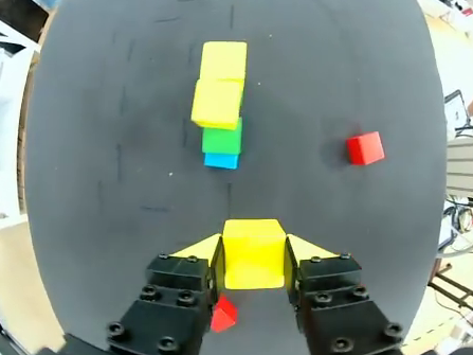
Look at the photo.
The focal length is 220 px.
Operator: If the red cube near <364, 147> is struck on the side facing toward the yellow cube near <216, 106>, which way does it get knocked from the camera's view, left or right?
Robot: Right.
Operator: If the image were mistakenly rotated a full 360 degrees, which side of centre would the red cube near <364, 147> land on, right or left?
Robot: Right.
